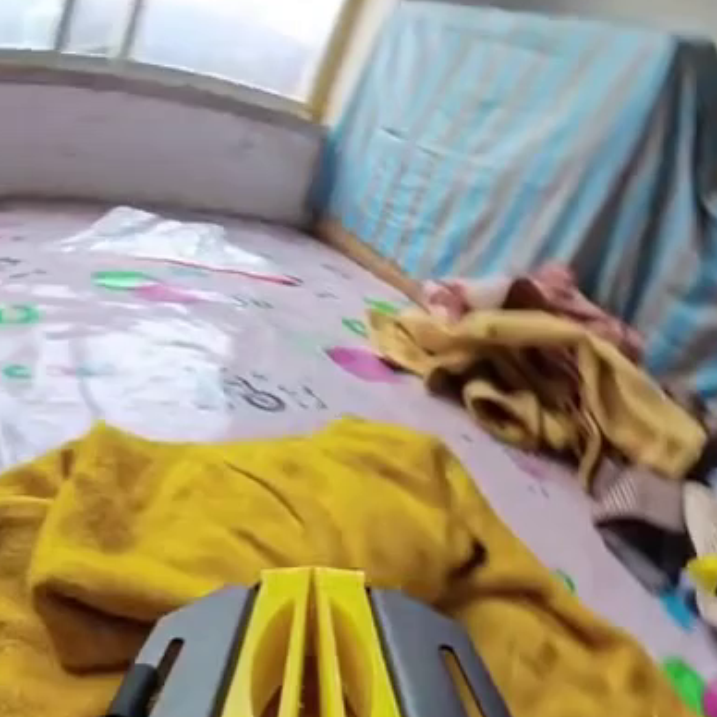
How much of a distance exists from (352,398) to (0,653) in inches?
24.54

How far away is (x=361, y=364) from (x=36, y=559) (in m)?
0.735

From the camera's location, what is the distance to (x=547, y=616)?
45.1 cm

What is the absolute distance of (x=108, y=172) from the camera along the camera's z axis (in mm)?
1735

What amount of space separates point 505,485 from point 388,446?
30.2 cm

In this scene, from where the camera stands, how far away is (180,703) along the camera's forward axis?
67 millimetres

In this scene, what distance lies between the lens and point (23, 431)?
465 mm

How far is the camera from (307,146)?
2.109 m

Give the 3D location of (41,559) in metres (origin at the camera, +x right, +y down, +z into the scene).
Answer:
(-0.189, 0.105, 0.255)

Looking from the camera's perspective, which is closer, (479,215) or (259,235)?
(479,215)

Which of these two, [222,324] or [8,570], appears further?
[222,324]

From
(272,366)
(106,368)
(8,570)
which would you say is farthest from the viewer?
(272,366)

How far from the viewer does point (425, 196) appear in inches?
64.56

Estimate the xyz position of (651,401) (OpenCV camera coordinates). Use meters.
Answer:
(0.494, 0.035, 0.833)

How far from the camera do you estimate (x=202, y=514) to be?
352 millimetres

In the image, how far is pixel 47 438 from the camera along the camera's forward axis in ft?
1.532

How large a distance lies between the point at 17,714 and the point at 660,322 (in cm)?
136.5

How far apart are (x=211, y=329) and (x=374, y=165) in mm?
1210

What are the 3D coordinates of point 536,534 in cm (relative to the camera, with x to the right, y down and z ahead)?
(23.7, 21.2, 63.6)

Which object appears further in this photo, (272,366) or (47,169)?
(47,169)

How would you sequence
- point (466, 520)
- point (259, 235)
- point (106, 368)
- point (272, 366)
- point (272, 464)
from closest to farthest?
point (272, 464)
point (466, 520)
point (106, 368)
point (272, 366)
point (259, 235)

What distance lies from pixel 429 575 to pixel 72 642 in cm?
24.2

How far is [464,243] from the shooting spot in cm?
150.8
